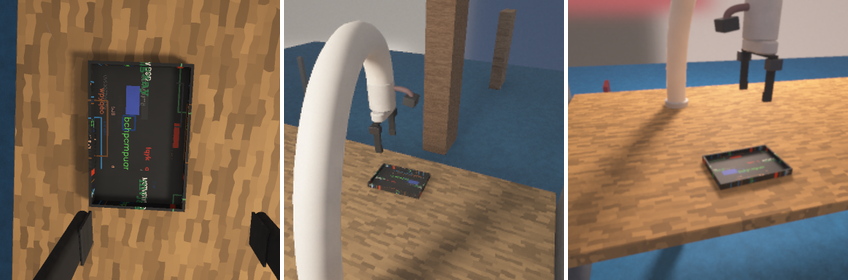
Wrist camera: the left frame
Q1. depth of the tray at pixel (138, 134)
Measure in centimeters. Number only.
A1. 30.5

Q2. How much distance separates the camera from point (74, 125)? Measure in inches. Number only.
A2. 12.4

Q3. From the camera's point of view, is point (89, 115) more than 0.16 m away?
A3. Yes

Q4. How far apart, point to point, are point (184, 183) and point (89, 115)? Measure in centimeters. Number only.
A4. 14.2

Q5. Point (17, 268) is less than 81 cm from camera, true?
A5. Yes

